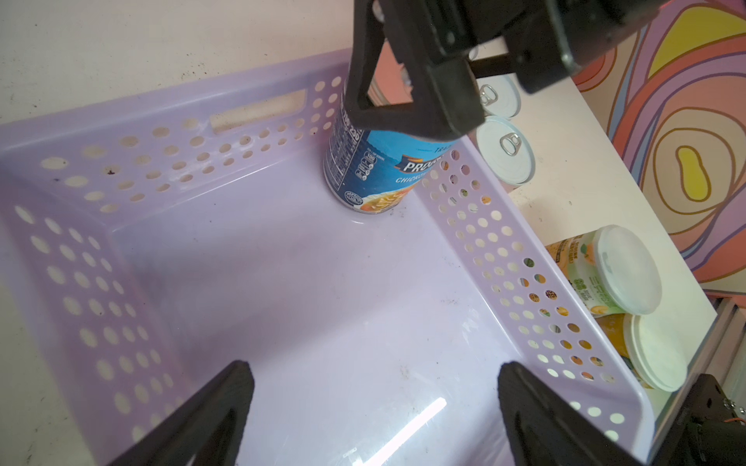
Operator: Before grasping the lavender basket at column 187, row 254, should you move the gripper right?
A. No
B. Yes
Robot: A
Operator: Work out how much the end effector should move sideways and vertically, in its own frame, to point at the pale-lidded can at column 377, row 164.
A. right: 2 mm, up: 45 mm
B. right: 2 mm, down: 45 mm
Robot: A
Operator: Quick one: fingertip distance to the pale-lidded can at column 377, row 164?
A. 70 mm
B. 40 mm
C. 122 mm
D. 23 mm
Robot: C
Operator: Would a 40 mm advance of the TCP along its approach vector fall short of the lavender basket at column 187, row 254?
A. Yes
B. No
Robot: A
